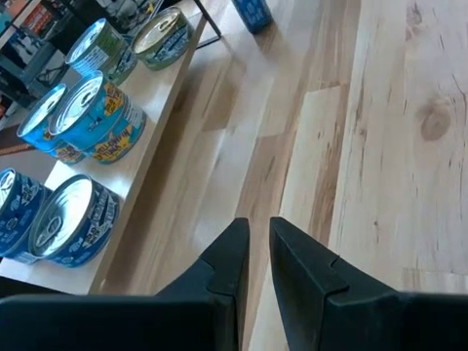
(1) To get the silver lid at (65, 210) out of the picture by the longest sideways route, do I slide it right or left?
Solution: right
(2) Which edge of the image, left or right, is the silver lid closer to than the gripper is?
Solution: left
